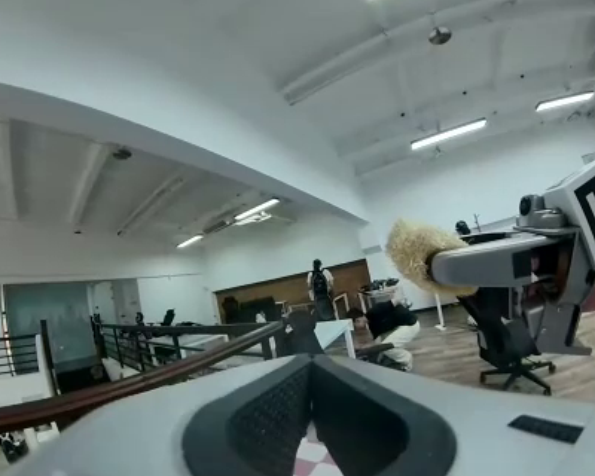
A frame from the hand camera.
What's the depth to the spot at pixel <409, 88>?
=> 8.9 ft.
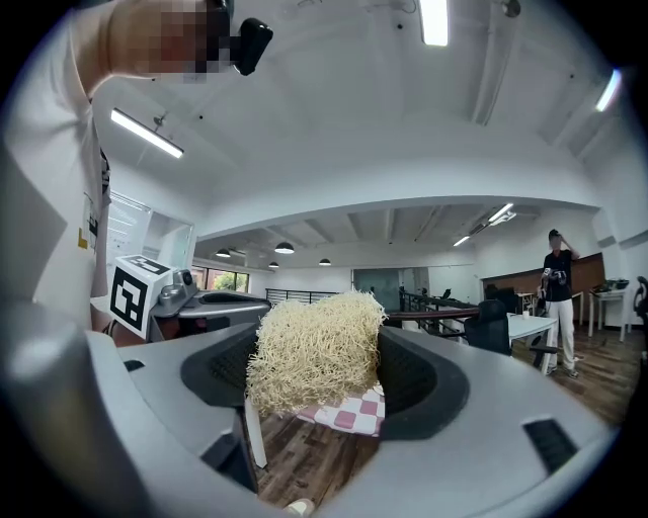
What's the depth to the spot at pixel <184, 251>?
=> 8.7 ft.
